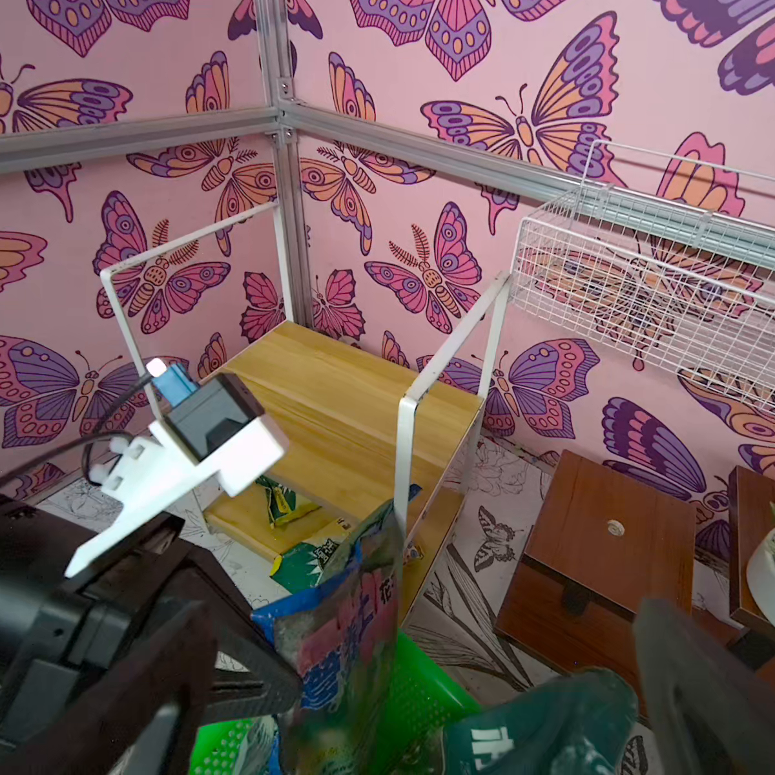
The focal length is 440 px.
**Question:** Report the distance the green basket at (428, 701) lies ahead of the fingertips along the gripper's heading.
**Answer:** 17.5 cm

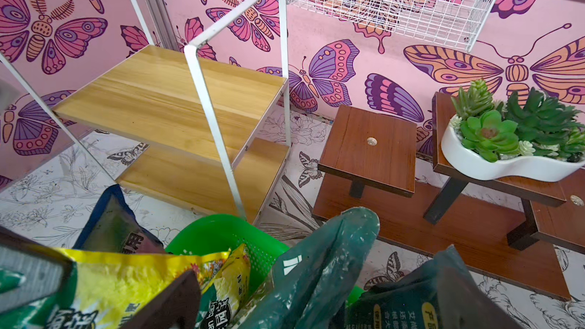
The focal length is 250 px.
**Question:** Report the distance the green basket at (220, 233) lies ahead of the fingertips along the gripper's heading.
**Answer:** 22.8 cm

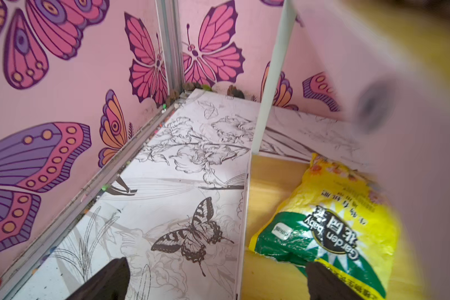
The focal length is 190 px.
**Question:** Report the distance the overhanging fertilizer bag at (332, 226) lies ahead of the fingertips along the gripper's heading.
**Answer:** 5.9 cm

